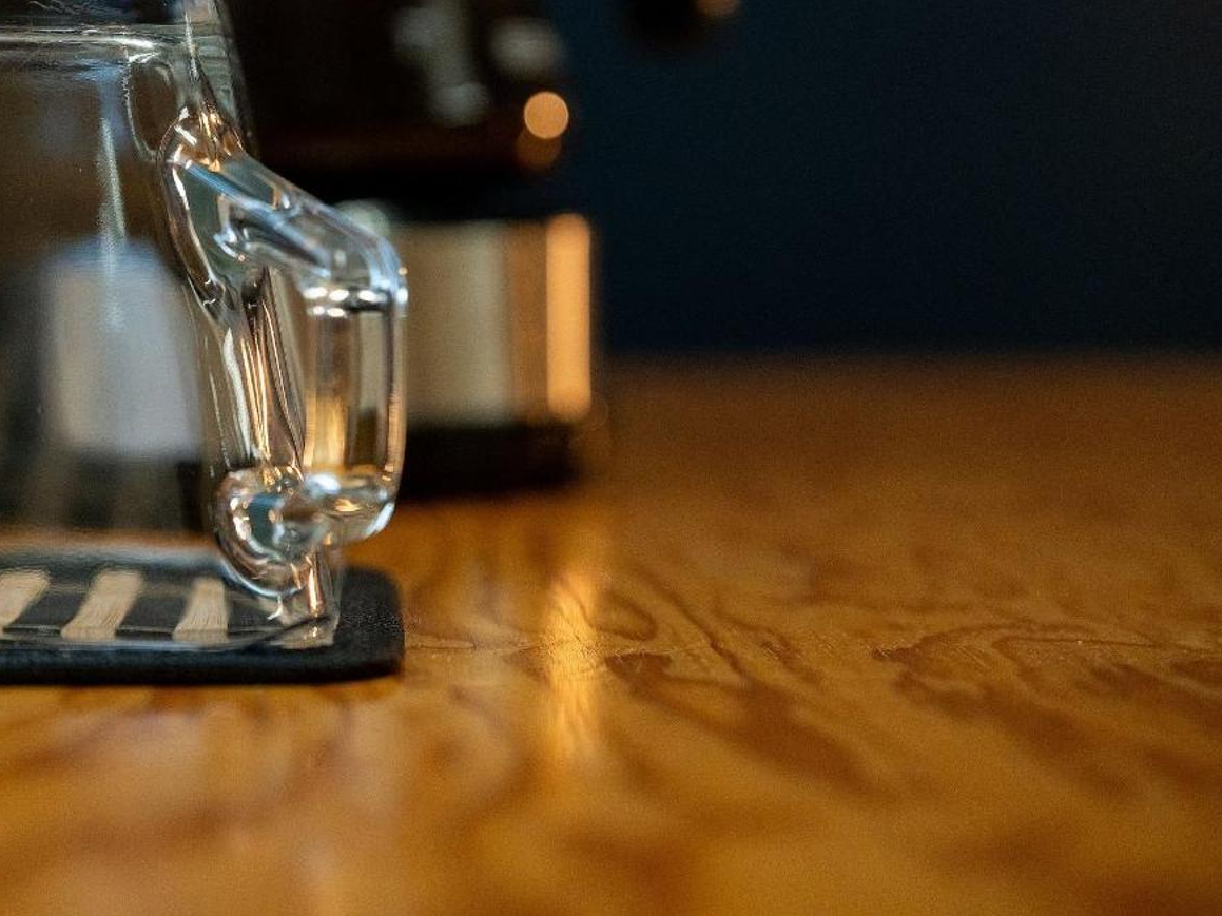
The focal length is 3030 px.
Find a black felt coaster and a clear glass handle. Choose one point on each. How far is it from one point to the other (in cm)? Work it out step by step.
Black felt coaster: pixel (54, 665), depth ~ 41.2 cm
Clear glass handle: pixel (307, 376), depth ~ 43.1 cm
Offset in the image plane ~ 5.2 cm
Depth offset = 43.1 - 41.2 = 1.9 cm
Total distance = sqrt(offset in the image plane**2 + depth offset**2) = sqrt(5.2**2 + 1.9**2) = 5.5 cm
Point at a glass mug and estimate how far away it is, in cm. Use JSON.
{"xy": [45, 345], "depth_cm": 46.7}
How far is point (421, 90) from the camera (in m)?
0.606
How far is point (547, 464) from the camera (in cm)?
61.3
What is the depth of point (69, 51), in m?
0.439
